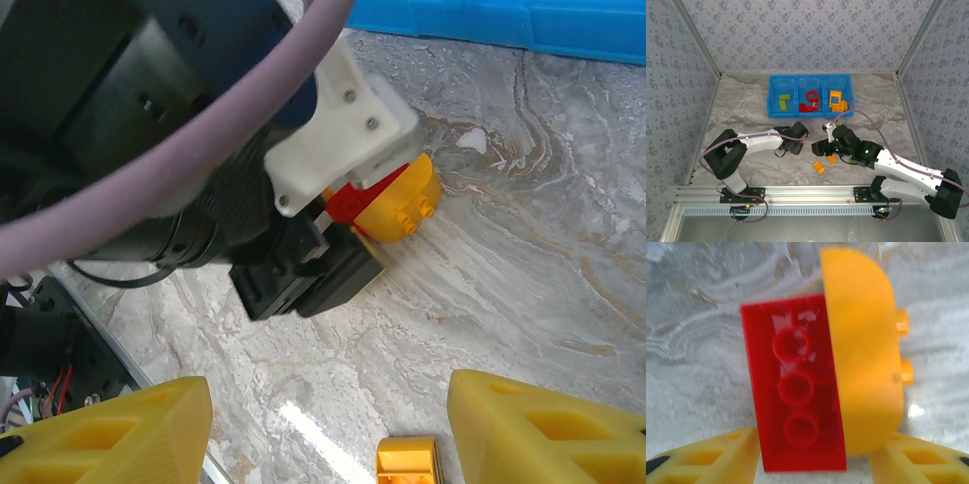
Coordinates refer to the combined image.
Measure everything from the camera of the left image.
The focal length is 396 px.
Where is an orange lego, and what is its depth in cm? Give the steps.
Location: (409, 469)
Endpoints: (376, 459), (437, 459)
Size in pixels = 437 - 376 = 61 px
Real size: about 3.3 cm
Depth = focal length * real size / size in pixels = 396 * 3.3 / 61 = 21.4 cm
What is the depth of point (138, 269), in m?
0.391
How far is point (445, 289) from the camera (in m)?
0.250
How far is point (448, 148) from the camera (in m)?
0.282
